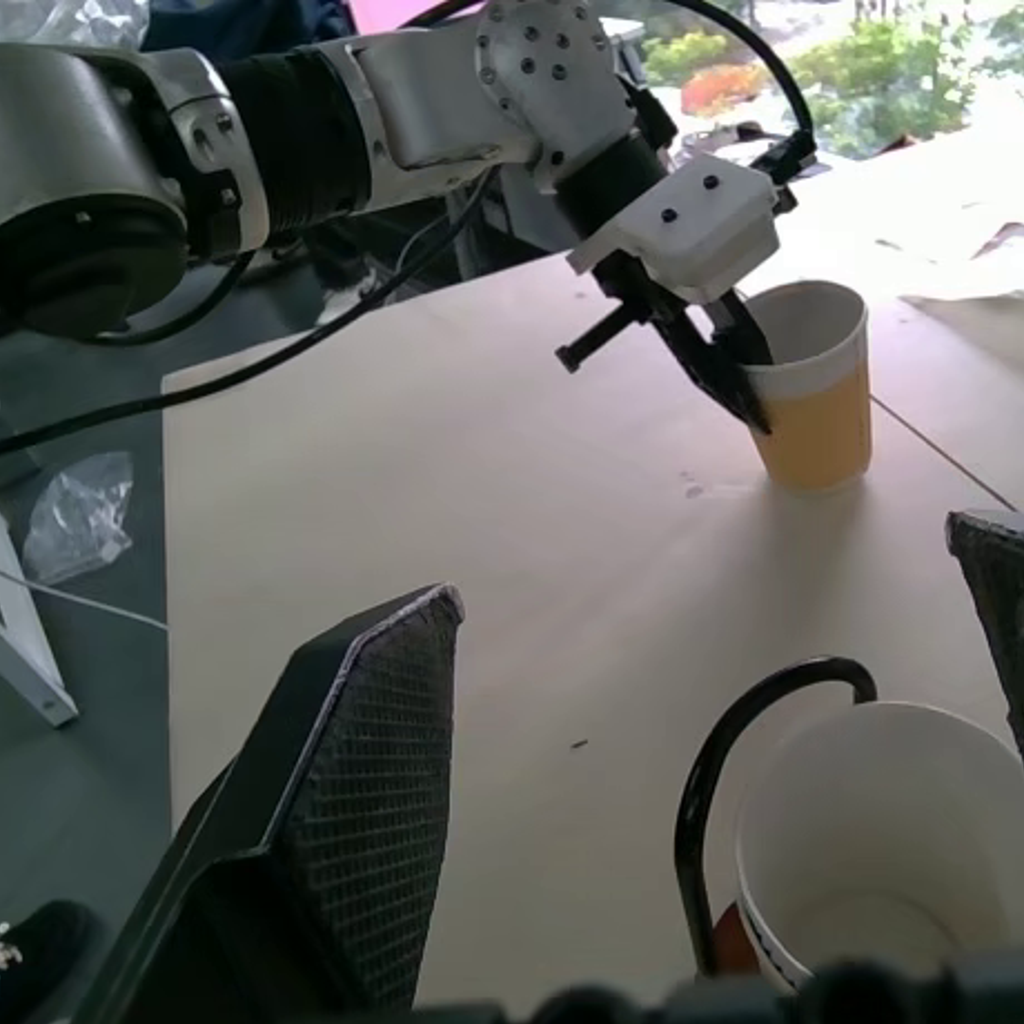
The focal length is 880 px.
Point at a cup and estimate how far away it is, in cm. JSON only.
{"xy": [815, 446], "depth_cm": 43.1}
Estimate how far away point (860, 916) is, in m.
0.267
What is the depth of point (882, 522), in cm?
43.8
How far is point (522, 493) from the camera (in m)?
0.488
